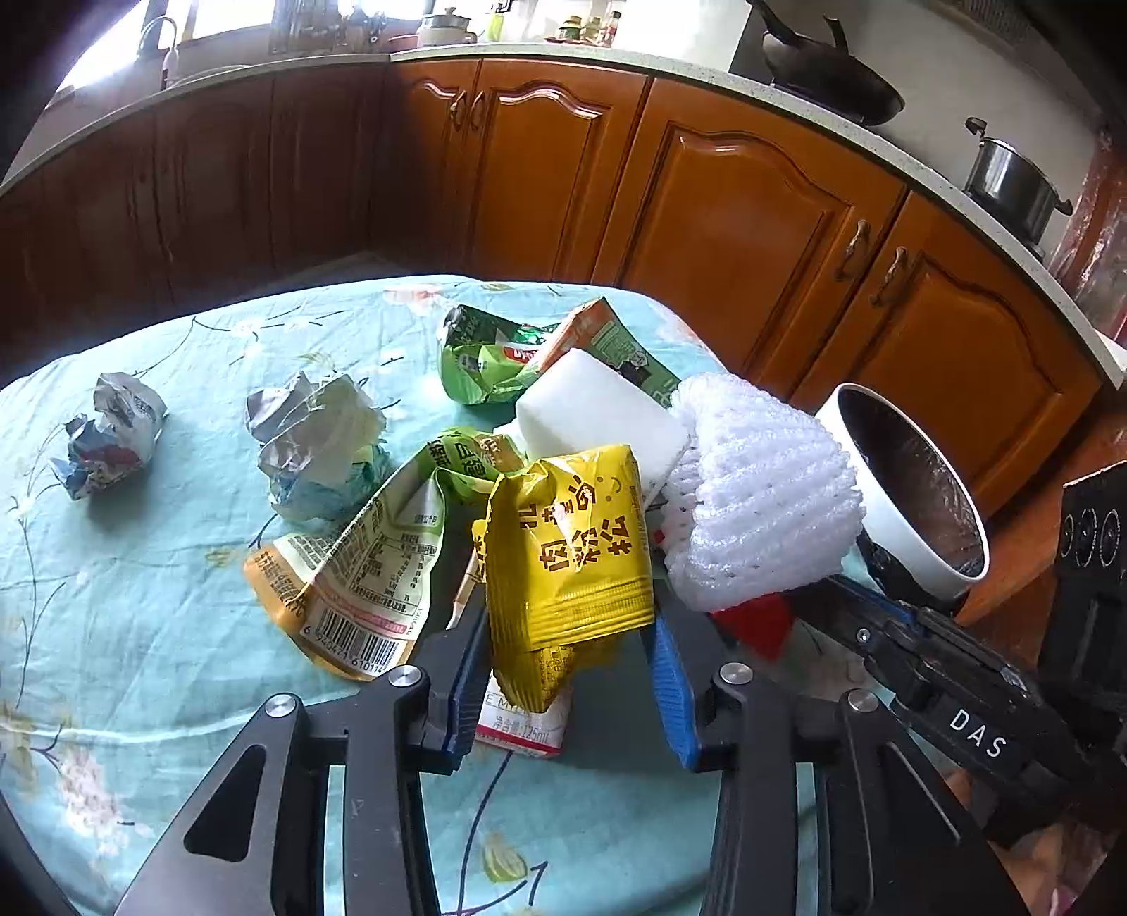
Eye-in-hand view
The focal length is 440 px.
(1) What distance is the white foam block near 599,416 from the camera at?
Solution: Around 125 millimeters.
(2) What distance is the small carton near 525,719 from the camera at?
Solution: Around 109 millimeters.
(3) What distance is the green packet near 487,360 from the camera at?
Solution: Around 203 millimeters.
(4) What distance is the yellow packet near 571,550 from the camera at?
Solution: Around 106 millimeters.
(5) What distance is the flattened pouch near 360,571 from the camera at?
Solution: Around 125 millimeters.
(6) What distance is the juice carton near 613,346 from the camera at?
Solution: Around 184 millimeters.
